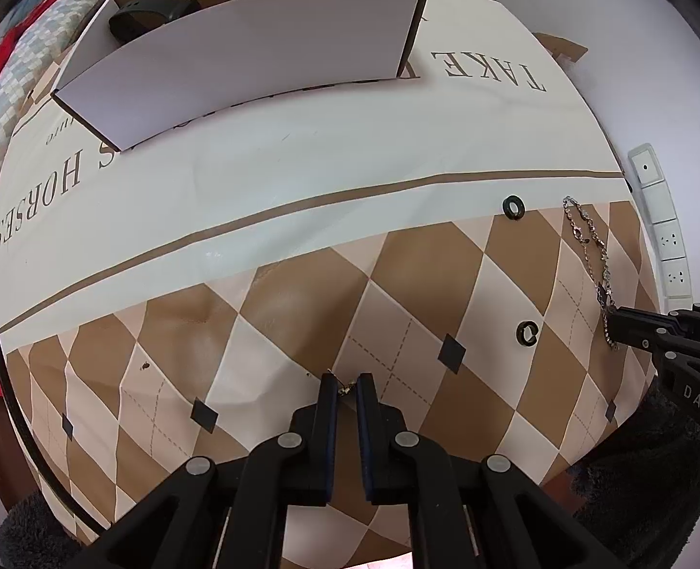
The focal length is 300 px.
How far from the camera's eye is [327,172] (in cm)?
13.5

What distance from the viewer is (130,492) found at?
107 millimetres

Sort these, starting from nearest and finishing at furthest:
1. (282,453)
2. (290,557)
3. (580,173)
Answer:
1. (282,453)
2. (290,557)
3. (580,173)

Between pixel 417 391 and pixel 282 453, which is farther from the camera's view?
pixel 417 391

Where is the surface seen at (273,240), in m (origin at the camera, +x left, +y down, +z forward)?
(0.034, -0.020, 0.130)

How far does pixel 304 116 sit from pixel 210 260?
88 millimetres

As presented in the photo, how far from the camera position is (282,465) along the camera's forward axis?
6.2 cm

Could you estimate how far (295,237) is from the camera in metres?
0.131

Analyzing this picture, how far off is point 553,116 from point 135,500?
1.249ft

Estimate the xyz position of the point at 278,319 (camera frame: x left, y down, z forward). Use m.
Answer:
(0.031, 0.015, 0.126)

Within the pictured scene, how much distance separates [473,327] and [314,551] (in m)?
0.148

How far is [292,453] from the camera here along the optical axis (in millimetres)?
66

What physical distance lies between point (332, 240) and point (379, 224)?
0.075 feet

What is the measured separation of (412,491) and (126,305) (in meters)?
0.151

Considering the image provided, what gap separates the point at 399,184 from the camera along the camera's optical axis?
0.137 metres

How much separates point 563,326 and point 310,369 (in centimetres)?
14.1

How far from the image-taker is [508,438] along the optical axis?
127 mm

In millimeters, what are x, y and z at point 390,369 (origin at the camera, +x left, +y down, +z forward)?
(-18, 38, 128)

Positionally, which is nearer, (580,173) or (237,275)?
(237,275)

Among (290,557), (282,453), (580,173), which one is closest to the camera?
(282,453)

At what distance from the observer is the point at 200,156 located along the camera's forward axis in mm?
132

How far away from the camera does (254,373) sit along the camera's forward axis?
123 mm
